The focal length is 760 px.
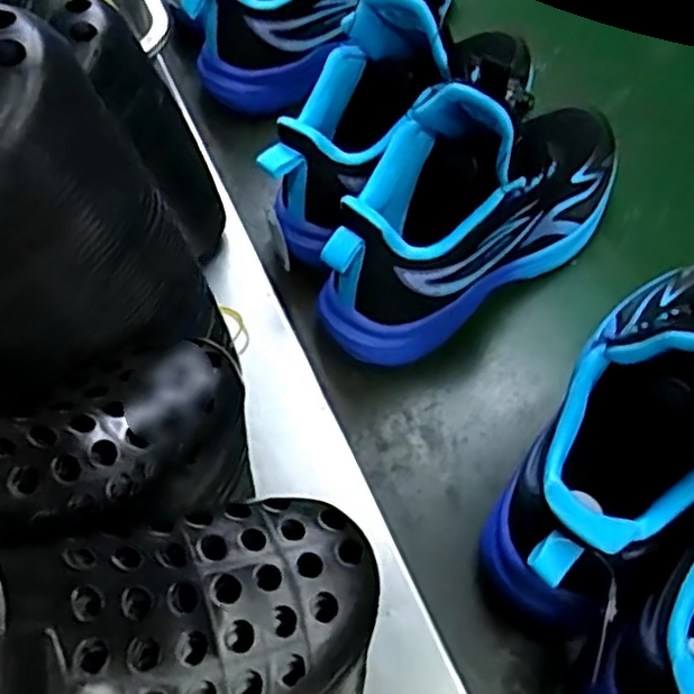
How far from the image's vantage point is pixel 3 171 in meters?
0.277

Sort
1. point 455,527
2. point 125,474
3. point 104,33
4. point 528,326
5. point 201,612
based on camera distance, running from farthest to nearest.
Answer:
1. point 528,326
2. point 455,527
3. point 104,33
4. point 125,474
5. point 201,612

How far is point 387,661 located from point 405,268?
21.2 centimetres

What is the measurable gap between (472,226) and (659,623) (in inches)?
8.94

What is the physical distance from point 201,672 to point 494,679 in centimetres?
21.9

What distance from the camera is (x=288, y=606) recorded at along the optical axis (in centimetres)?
25.6

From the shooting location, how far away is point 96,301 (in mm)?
321

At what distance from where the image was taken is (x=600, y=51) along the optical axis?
0.691 metres

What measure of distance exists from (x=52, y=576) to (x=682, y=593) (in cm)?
26.6

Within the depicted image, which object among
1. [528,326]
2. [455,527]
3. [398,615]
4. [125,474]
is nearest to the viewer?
[125,474]

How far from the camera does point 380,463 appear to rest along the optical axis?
0.464 m

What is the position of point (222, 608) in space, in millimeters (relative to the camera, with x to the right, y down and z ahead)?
(-40, 85, 248)

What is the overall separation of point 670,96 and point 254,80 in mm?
366

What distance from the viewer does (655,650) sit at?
0.332 metres

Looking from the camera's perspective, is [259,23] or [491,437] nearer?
[491,437]

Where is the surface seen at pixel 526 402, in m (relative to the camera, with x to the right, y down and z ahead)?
(0.116, 0.036, 0.489)

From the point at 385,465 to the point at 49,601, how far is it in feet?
0.893

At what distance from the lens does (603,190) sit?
0.538 meters

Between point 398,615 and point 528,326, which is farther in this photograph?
point 528,326

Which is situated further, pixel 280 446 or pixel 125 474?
pixel 280 446

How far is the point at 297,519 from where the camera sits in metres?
0.277

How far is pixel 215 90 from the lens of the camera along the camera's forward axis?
626 millimetres

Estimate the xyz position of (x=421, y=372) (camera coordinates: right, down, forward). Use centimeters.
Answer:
(5.0, 1.7, 50.7)
